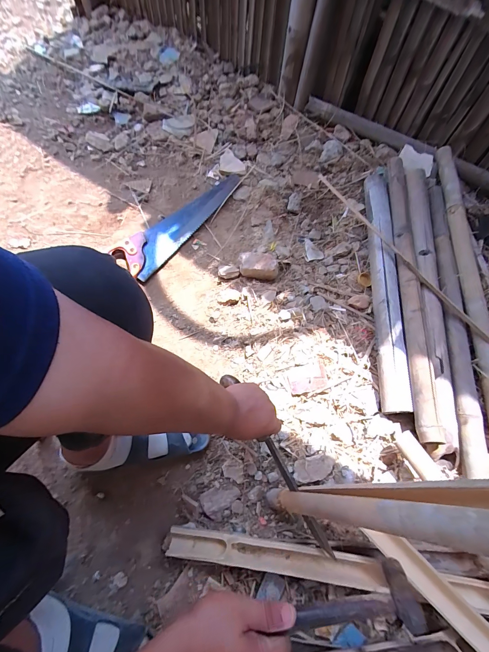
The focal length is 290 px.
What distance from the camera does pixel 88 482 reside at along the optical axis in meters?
0.574

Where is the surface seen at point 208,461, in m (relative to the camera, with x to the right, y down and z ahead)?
(-0.073, 0.275, 0.586)

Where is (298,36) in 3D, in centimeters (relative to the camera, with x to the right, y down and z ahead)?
(19.4, -103.9, 103.5)

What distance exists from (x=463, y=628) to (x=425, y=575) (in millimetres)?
65

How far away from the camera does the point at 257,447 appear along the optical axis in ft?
1.946

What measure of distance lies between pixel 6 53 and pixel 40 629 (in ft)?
6.252

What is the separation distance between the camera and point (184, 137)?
102.2cm

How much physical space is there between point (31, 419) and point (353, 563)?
0.540 meters

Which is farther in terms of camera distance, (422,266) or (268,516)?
(422,266)

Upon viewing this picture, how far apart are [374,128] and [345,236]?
0.489m

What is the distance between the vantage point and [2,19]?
1.333 m

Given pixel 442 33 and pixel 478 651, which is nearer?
pixel 478 651

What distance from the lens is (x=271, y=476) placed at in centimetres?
58.7

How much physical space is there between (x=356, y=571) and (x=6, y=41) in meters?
2.254

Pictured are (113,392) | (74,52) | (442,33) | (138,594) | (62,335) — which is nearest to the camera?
(62,335)

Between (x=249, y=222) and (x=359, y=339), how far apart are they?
472mm

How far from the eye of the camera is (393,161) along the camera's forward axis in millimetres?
945

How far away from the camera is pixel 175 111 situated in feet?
3.451

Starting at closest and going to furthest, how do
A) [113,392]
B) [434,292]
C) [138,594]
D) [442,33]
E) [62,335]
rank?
1. [62,335]
2. [113,392]
3. [138,594]
4. [434,292]
5. [442,33]

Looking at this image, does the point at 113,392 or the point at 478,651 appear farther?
the point at 478,651

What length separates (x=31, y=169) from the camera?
3.102 feet

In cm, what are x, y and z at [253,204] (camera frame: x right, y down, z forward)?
(2.9, -37.8, 89.9)

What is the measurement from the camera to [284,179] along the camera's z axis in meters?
0.963
